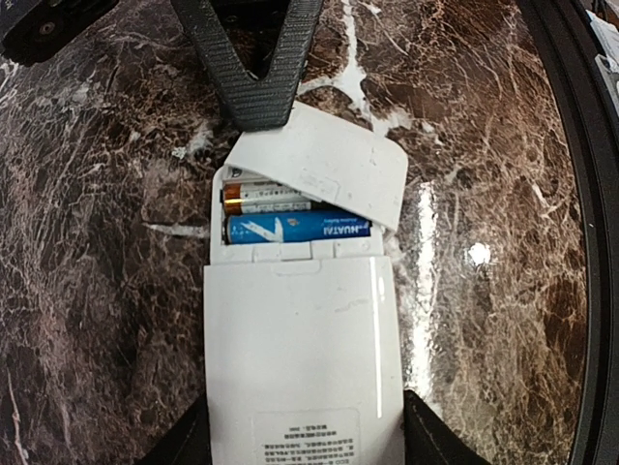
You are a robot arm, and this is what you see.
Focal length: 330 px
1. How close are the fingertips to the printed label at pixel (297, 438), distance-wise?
1.6 cm.
